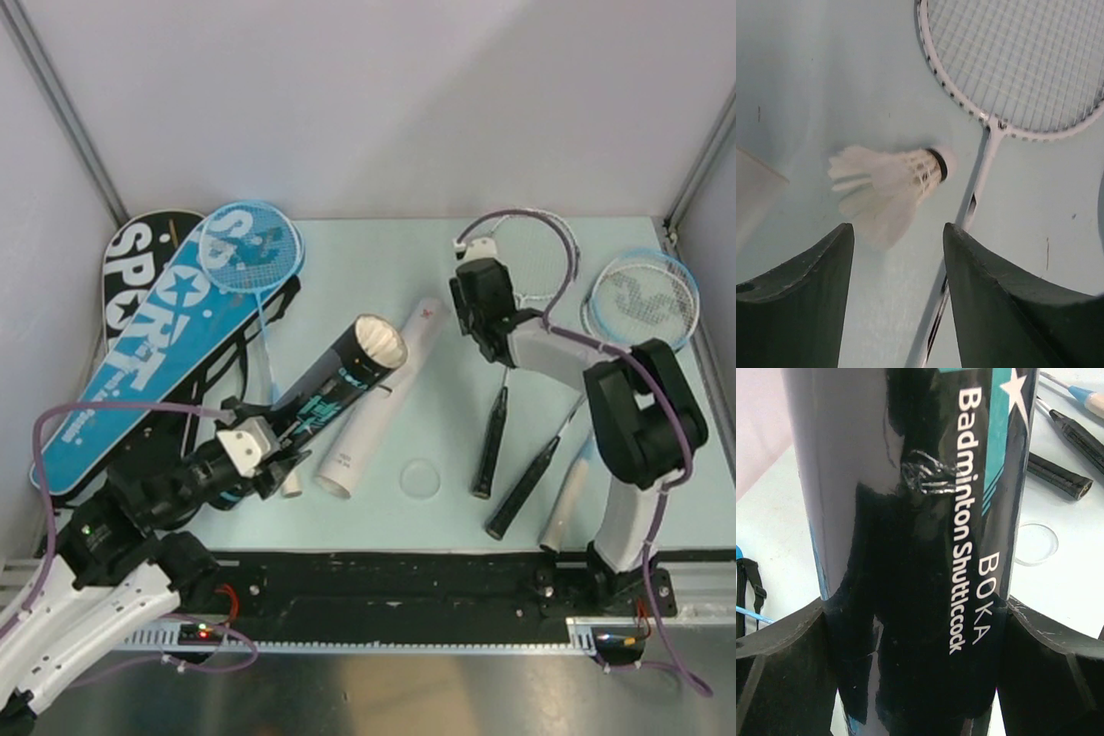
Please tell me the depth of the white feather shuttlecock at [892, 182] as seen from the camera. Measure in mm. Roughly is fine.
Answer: 192 mm
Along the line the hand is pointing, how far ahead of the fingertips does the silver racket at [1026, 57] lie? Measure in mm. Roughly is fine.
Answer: 170 mm
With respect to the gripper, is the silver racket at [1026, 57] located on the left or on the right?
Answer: Right
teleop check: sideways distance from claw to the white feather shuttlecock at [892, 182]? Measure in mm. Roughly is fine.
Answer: 3 mm to the left
